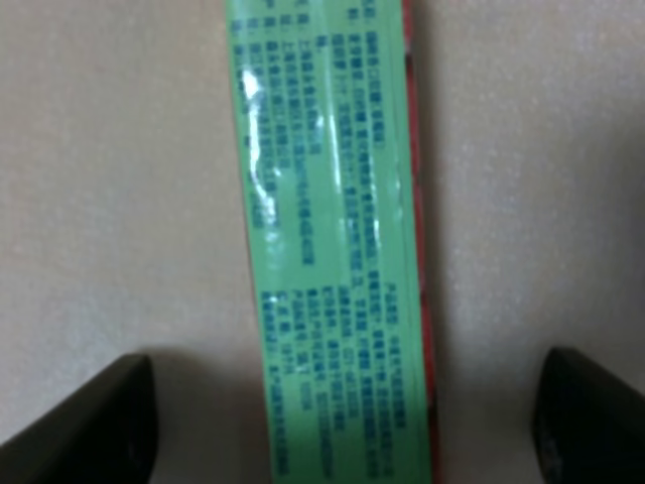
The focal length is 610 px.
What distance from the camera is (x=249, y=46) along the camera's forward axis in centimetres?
10.1

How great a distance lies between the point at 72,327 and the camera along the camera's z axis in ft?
0.411

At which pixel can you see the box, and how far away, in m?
[333, 253], 0.106 m

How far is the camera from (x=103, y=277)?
124mm

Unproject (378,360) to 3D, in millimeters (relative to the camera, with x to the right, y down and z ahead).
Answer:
(10, 21, 108)

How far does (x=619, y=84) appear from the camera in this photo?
0.116m

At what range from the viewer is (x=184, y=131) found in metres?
0.119

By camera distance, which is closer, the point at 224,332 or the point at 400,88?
the point at 400,88

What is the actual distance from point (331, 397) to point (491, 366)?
0.036 metres

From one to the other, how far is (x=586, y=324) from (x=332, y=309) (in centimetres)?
5.3

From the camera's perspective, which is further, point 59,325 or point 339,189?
point 59,325

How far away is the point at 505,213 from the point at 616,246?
2.2 centimetres

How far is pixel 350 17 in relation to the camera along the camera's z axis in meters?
0.100

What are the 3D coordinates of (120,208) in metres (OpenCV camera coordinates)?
(-0.040, -0.006, 0.122)

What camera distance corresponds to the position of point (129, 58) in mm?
118

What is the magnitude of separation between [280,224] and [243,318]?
0.028 metres

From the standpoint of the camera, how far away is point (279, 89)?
4.02 inches
